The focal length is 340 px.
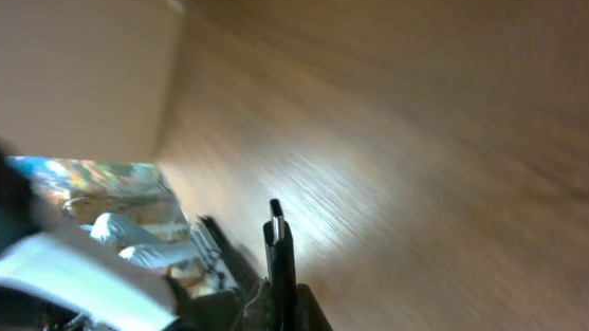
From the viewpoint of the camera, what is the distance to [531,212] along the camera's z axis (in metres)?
0.245

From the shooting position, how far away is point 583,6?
229 mm

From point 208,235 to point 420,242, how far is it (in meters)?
0.386

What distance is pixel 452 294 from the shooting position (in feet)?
0.938

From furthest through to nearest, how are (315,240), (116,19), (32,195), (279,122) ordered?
(116,19), (279,122), (315,240), (32,195)

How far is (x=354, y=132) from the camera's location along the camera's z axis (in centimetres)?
37.5

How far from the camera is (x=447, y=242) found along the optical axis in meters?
0.290

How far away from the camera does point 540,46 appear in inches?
9.67

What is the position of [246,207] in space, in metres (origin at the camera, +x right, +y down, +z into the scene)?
(-0.075, 0.067, 0.539)

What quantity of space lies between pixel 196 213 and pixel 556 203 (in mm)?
591

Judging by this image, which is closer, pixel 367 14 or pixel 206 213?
pixel 367 14

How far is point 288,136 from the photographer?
464 mm

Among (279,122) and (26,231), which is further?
(279,122)

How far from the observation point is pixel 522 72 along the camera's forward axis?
0.254 meters

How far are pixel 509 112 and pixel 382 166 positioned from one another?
0.394 ft

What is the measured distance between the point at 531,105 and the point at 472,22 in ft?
0.279

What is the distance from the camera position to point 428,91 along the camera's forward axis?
1.017 ft

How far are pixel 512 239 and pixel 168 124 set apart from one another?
29.24 inches

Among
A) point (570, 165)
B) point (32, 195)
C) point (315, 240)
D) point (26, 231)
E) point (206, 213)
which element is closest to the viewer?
point (570, 165)

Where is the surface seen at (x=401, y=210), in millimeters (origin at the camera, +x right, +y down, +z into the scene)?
(101, 43, 327)

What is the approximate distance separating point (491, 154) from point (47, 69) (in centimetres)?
78.7

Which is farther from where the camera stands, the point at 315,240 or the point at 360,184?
the point at 315,240

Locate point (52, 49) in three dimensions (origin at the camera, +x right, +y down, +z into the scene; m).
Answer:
(-0.477, -0.229, 0.666)
